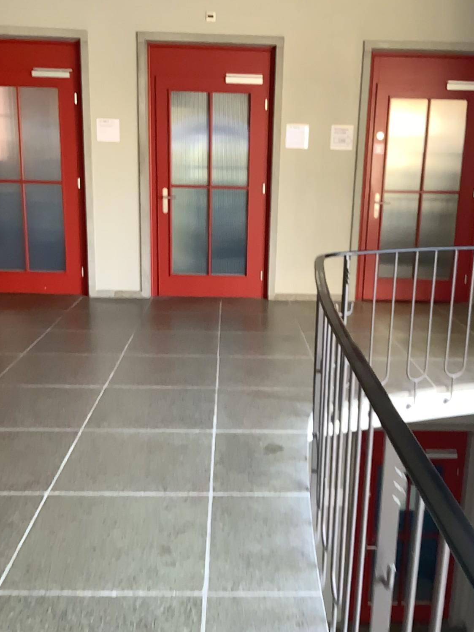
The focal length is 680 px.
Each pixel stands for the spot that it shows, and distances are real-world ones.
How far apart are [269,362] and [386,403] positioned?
3188mm

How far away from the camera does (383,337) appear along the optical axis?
442cm

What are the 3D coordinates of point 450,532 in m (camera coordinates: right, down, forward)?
(0.34, 0.34, 1.06)

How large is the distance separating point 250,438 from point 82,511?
103 cm

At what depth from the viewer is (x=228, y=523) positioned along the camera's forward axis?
8.83 ft

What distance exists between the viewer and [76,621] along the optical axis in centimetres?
212

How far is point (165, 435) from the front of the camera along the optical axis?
3.53 meters

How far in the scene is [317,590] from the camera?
2283 mm

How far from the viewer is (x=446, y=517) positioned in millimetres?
1091

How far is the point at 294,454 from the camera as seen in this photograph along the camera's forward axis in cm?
332

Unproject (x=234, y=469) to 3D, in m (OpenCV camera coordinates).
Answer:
(-0.01, 0.72, 3.16)

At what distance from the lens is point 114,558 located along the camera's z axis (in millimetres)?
2455

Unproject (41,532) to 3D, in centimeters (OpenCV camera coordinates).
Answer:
(-74, 83, 261)

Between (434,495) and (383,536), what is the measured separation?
1.02 ft

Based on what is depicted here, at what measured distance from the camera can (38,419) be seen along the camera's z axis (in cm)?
369
